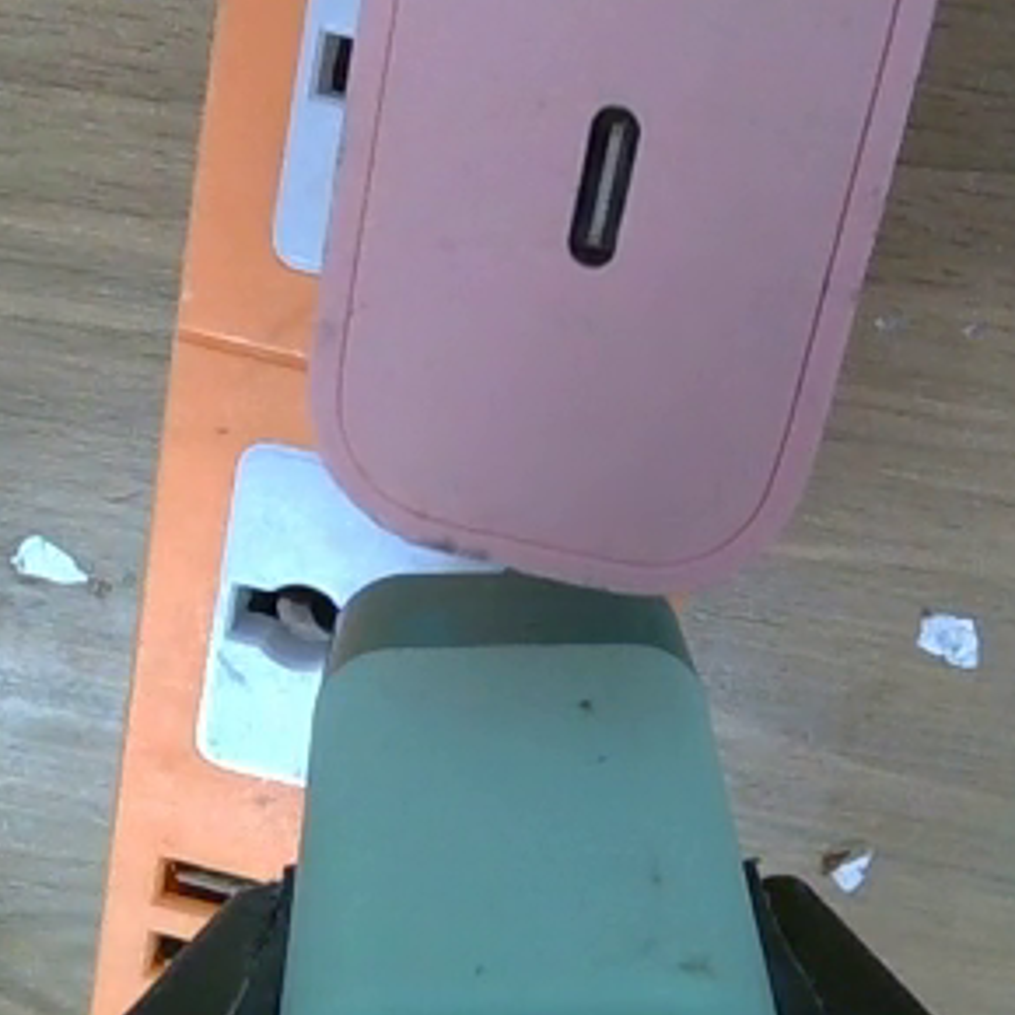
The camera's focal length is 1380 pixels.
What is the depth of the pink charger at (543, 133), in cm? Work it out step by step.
Real size ≈ 2.6 cm
Edges: (347, 94), (882, 201)
Size in the image = √((882 - 347)² + (201 - 94)²) = 546 px
Depth = focal length · real size / size in the image = 1380 · 2.6 / 546 = 6.6 cm
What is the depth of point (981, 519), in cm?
14.7
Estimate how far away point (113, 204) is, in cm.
14.8
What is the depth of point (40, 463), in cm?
15.9
